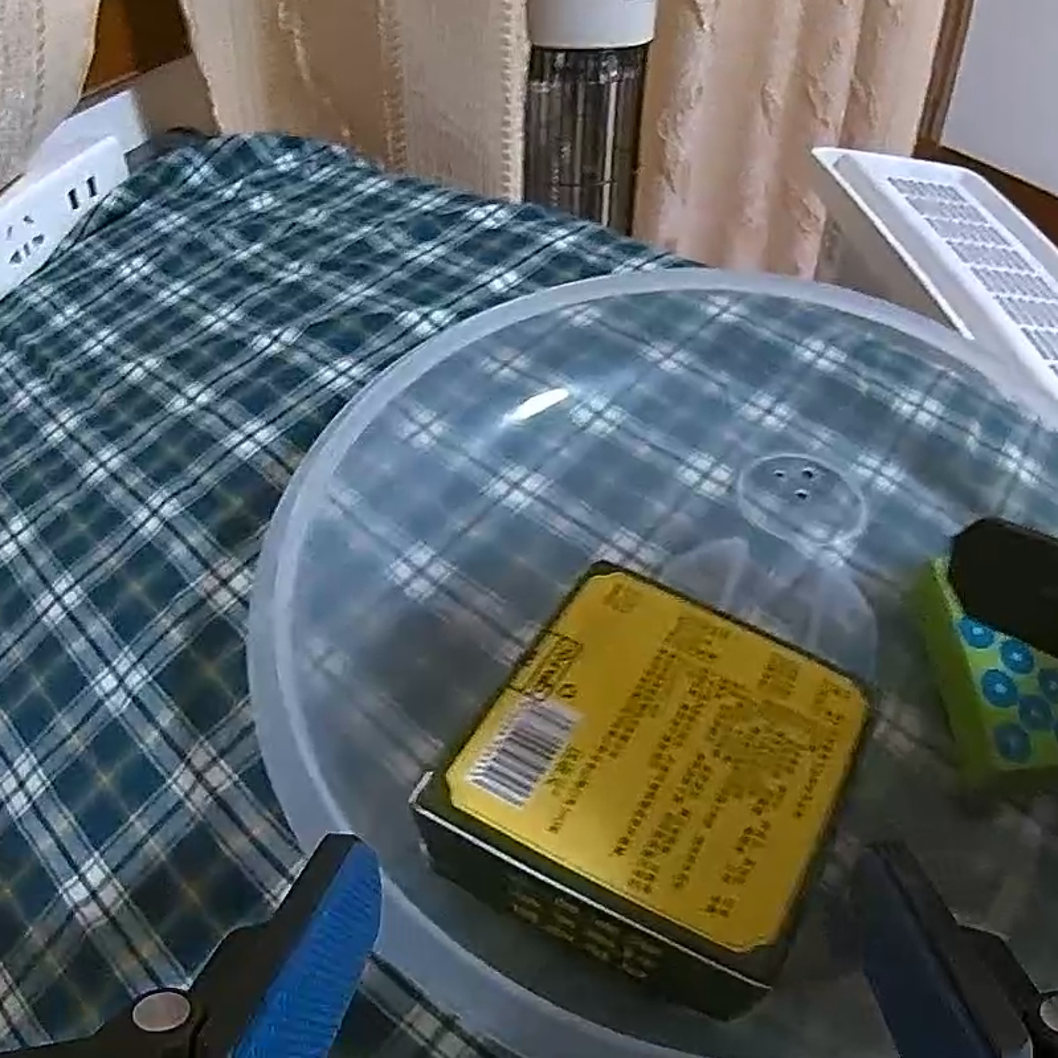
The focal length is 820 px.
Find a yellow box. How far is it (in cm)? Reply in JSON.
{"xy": [661, 755], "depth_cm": 13.7}
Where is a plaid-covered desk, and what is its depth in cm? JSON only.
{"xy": [78, 477], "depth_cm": 22.1}
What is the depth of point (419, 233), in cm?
30.4
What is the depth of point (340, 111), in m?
0.445
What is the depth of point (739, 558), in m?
0.211
